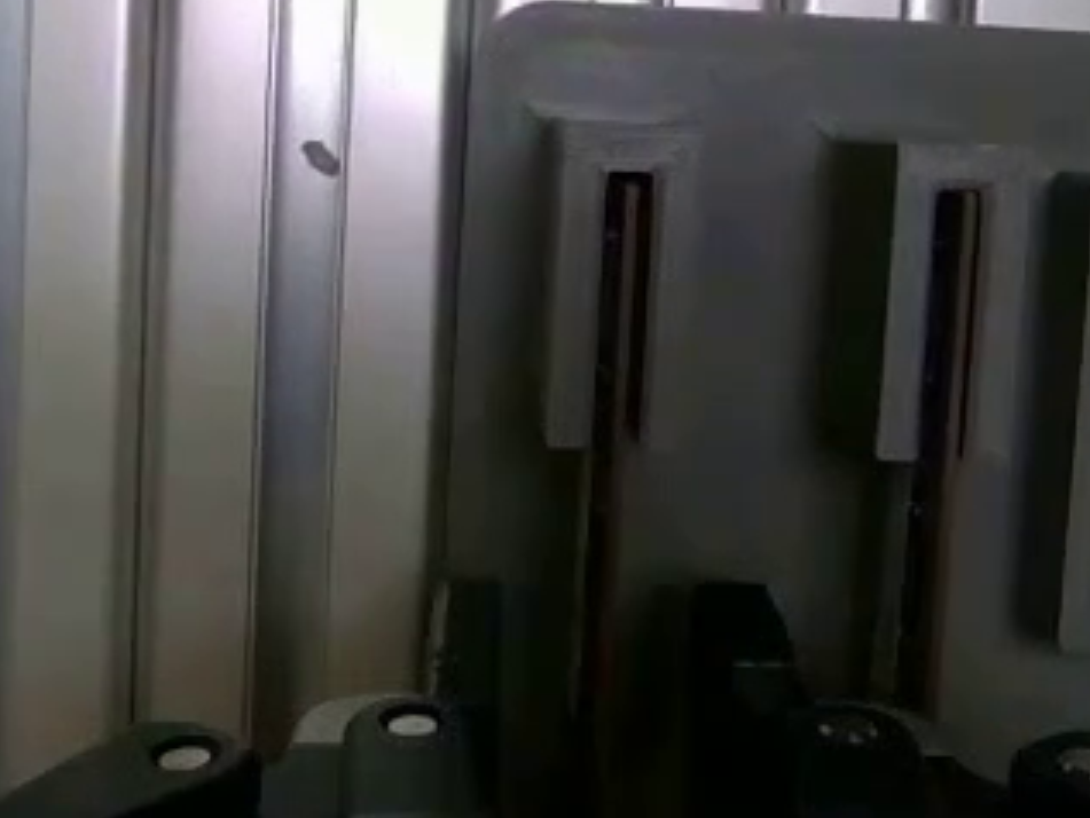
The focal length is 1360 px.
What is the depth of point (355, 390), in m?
0.173
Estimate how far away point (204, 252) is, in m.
0.171
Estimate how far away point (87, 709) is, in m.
0.173
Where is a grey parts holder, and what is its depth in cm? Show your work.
Pixel: (823, 276)
Edge pixels: (1012, 743), (1056, 37)
Size in the image = √((1056 - 1012)² + (743 - 37)²) = 707 px
Physical size ≈ 9.0 cm
Depth = focal length · physical size / size in the image = 1360 · 9.0 / 707 = 17.3 cm
